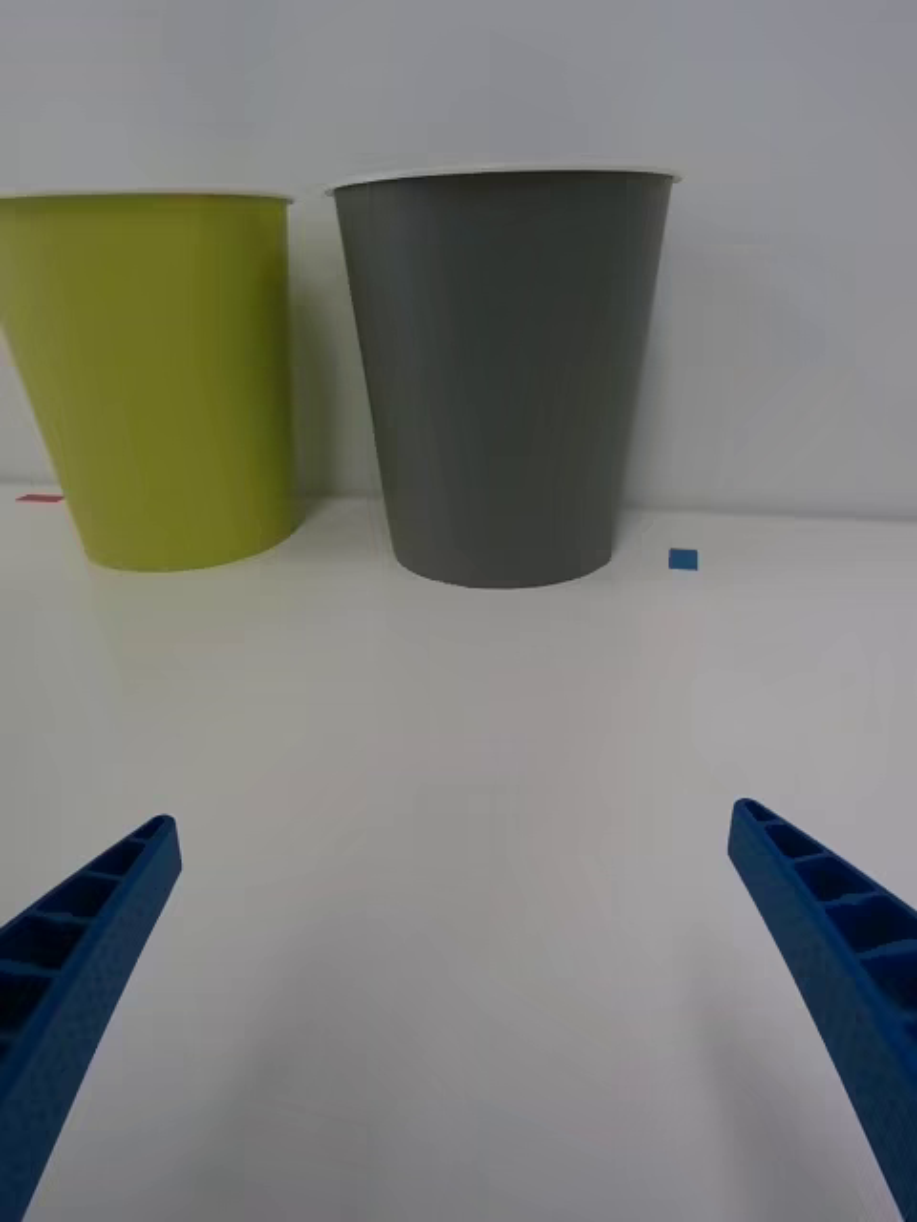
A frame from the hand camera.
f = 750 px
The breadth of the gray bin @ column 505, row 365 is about 16.3 cm.
